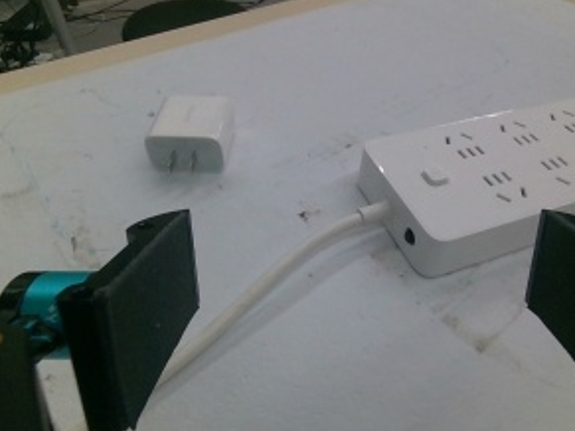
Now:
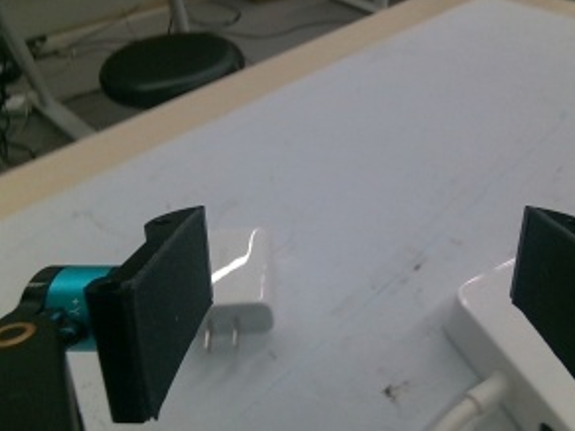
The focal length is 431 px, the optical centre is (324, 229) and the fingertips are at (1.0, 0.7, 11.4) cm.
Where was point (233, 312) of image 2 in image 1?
[192, 146]
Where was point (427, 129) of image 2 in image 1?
[386, 61]
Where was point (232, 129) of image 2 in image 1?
[221, 47]
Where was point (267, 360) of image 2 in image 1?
[215, 189]
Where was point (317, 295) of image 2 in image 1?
[264, 155]
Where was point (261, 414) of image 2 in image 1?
[203, 217]
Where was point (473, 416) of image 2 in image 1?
[358, 224]
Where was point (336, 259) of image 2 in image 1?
[285, 135]
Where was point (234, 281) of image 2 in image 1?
[196, 125]
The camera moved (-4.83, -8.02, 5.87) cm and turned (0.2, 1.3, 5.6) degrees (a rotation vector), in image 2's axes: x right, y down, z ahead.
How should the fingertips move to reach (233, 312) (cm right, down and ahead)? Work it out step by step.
In image 1: (192, 146)
Lens distortion: small
Without the rotation = (192, 146) rotated by (-0.2, -1.3, -5.6) degrees = (174, 161)
Disparity in y = 161 - 312 = -151 px
Pixels from centre = 161 - 229 = -68 px
Depth = (focal length × move down - pixels from centre × move ahead) / disparity = (431 × (-8.02) - (-68) × 5.87) / (-151) = (-3456.62 - (-399.16)) / (-151) = -3057.46 / (-151) = 20.2 cm
Right of the camera = (x - centre x) × depth / focal length = (233 - 324) × 20.2 / 431 = -4.3 cm
Down from the camera = (y - centre y) × depth / focal length = (312 - 229) × 20.2 / 431 = 3.9 cm
From the fingertips = (right, down, depth) - fingertips = (-4.3, 3.9, 20.2) - (1.0, 0.7, 11.4) = (-5.3, 3.2, 8.8) cm
Between the fingers? no
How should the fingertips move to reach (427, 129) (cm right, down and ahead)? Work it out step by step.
In image 1: (386, 61)
Lens distortion: small
Without the rotation = (386, 61) rotated by (-0.2, -1.3, -5.6) degrees = (359, 58)
Disparity in y = 58 - 129 = -71 px
Pixels from centre = 58 - 229 = -171 px
Depth = (focal length × move down - pixels from centre × move ahead) / disparity = (431 × (-8.02) - (-171) × 5.87) / (-71) = (-3456.62 - (-1003.77)) / (-71) = -2452.85 / (-71) = 34.5 cm
Right of the camera = (x - centre x) × depth / focal length = (427 - 324) × 34.5 / 431 = 8.2 cm
Down from the camera = (y - centre y) × depth / focal length = (129 - 229) × 34.5 / 431 = -8.0 cm
From the fingertips = (right, down, depth) - fingertips = (8.2, -8.0, 34.5) - (1.0, 0.7, 11.4) = (7.2, -8.7, 23.1) cm
Between the fingers? no
